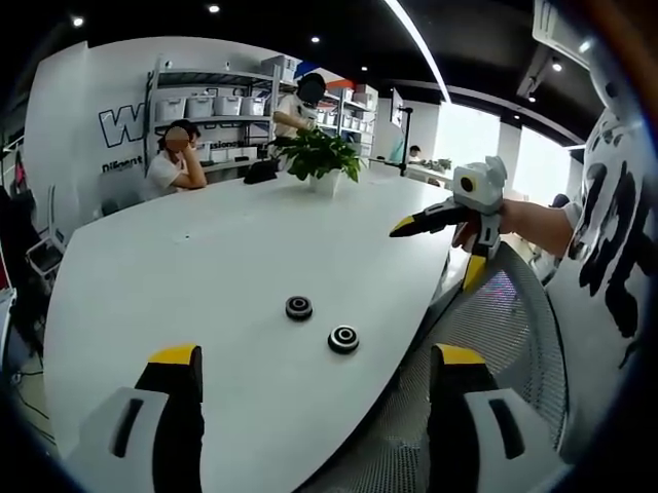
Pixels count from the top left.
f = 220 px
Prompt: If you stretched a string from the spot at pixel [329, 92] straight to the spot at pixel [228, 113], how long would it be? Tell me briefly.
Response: roughly 2.14 metres

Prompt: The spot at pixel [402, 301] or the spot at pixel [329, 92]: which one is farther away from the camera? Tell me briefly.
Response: The spot at pixel [329, 92], it's more distant.

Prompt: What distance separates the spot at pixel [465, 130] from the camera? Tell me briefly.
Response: About 3.75 metres.

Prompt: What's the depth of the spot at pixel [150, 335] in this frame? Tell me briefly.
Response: That's 0.25 metres.

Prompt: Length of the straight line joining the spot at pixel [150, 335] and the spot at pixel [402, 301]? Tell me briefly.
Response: Estimated: 0.45 metres.

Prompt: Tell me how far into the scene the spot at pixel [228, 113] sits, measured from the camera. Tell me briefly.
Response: Estimated at 1.79 metres.

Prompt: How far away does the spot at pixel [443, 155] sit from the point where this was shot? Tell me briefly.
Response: About 4.25 metres.

